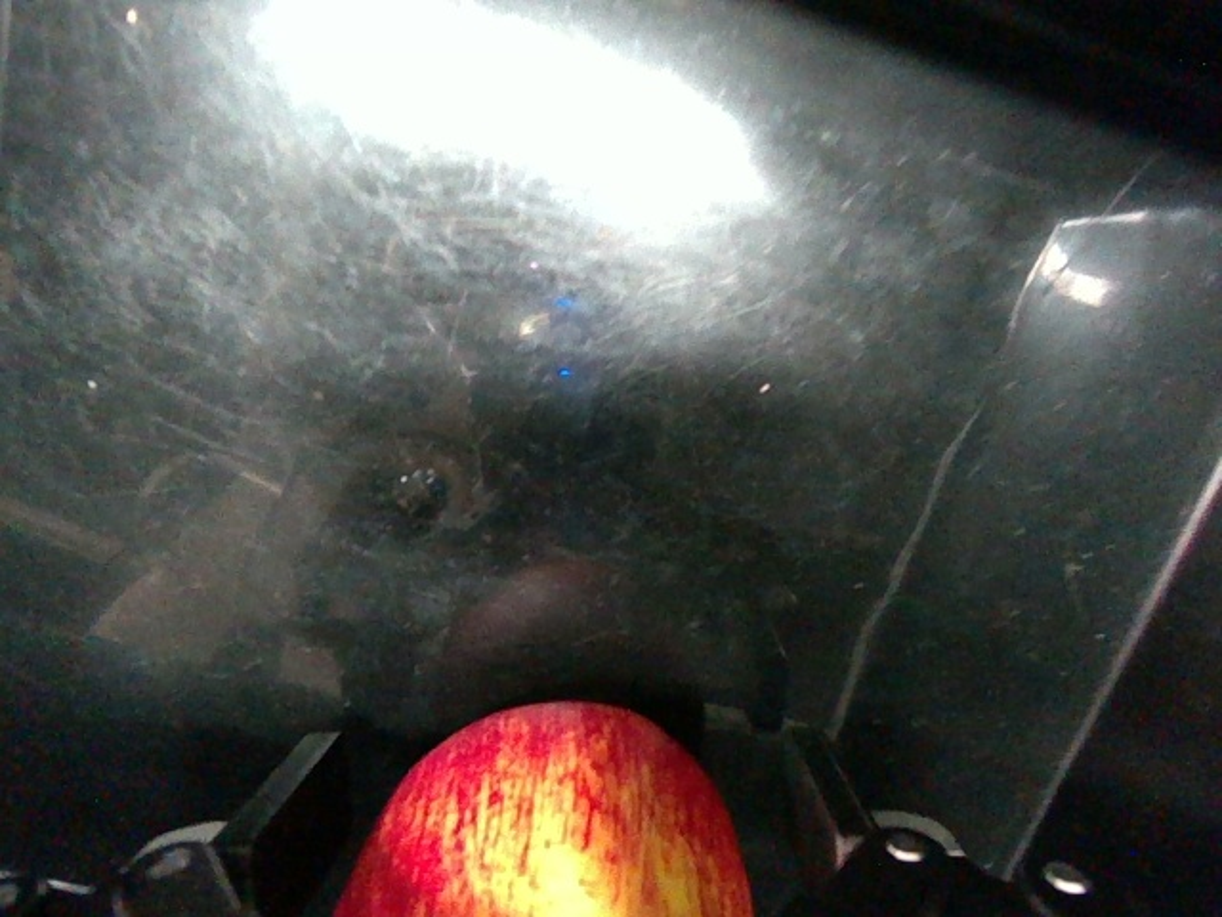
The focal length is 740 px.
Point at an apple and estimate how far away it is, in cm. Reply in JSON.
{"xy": [554, 810], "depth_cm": 11.8}
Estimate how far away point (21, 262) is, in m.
0.127
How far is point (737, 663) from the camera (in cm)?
15.3
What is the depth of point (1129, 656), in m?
0.156
